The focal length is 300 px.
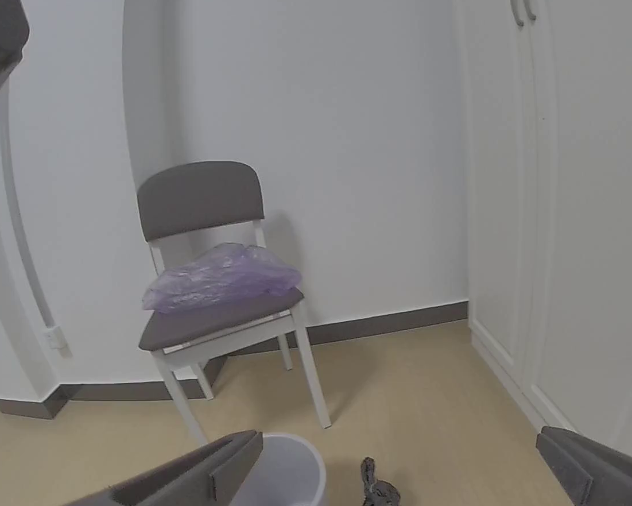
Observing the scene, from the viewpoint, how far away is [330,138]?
1.104 m

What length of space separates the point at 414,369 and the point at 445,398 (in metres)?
0.190

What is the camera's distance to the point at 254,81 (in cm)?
107.4

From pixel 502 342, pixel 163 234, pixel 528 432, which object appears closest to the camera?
pixel 528 432

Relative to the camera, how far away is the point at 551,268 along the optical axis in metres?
0.484

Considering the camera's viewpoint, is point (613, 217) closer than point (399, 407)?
Yes

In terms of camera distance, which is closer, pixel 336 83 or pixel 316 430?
pixel 316 430

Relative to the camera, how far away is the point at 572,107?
1.204ft

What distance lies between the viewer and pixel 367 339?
4.070 ft

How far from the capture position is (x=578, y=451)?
1.93 inches

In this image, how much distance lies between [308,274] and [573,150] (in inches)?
39.52

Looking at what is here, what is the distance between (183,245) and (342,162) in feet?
2.230

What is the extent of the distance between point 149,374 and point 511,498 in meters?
1.243

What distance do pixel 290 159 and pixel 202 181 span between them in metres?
0.341

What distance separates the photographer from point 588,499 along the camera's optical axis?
0.039 metres

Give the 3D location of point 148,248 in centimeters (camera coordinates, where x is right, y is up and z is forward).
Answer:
(-55.1, 2.4, 95.5)

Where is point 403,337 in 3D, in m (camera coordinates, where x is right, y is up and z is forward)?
(0.364, -0.360, 1.197)

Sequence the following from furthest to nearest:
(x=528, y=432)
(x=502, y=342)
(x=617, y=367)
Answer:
(x=502, y=342), (x=528, y=432), (x=617, y=367)

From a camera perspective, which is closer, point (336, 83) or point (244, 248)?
point (244, 248)

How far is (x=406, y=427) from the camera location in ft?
2.397

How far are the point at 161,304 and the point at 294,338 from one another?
26.83 inches

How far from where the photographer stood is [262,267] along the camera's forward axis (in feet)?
2.452

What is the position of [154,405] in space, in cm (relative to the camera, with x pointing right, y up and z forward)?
(-66.9, -57.0, 106.3)
